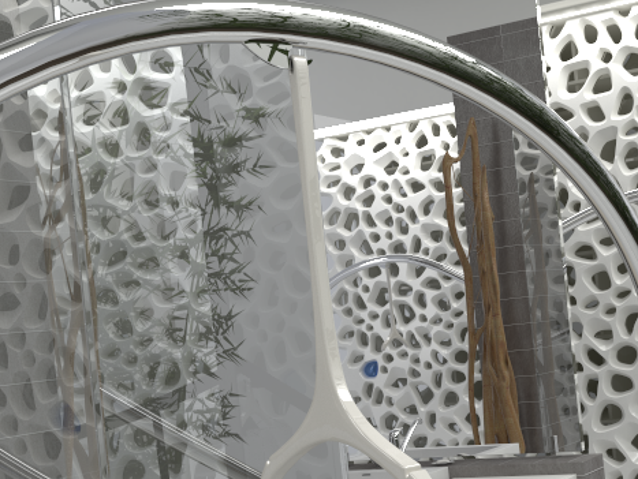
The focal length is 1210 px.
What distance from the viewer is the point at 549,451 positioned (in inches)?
168

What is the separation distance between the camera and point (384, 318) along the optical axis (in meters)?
4.65

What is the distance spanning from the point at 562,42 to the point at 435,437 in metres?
2.97

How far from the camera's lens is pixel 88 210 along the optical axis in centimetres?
223

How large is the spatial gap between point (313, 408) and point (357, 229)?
3.18 metres

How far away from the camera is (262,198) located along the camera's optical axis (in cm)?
268

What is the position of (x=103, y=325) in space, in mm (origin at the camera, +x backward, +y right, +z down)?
(-2217, -386, 156)

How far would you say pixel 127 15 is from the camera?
1.45 metres

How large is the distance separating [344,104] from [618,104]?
2.31 metres

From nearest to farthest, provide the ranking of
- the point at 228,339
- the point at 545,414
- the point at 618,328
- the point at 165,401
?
the point at 165,401 < the point at 228,339 < the point at 545,414 < the point at 618,328

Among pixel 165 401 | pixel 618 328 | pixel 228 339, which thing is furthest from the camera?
pixel 618 328

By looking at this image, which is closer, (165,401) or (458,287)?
(165,401)

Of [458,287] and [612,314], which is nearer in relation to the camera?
[458,287]

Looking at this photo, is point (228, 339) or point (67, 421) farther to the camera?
point (228, 339)

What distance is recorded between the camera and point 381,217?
4.66 meters

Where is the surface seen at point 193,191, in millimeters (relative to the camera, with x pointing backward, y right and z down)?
(-2486, -251, -95)

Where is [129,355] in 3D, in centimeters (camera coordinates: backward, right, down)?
(-226, -35, 22)

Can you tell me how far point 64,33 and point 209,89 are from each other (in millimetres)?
1150

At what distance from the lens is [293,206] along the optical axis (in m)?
2.78

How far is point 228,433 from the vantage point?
248cm

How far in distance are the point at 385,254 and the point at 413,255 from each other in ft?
0.39

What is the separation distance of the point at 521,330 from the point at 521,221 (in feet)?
1.30

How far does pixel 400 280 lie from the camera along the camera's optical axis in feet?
15.1
